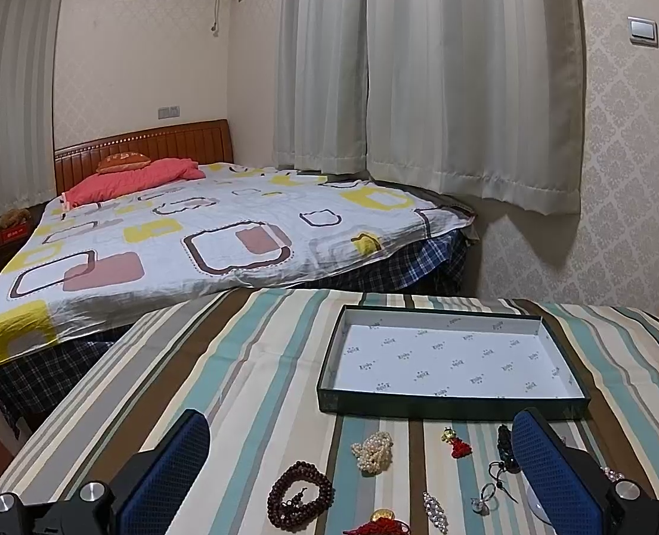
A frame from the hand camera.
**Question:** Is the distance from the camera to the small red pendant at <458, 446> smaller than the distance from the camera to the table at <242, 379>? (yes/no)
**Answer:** Yes.

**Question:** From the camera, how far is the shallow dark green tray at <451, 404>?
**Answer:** Maybe 36.2 centimetres.

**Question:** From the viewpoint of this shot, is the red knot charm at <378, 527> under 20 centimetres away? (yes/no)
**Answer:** No.

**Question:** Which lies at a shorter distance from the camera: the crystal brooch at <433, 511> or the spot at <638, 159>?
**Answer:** The crystal brooch at <433, 511> is in front.

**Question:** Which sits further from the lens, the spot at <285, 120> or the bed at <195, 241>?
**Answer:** The spot at <285, 120> is deeper.

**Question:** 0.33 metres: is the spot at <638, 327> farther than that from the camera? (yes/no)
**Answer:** Yes.

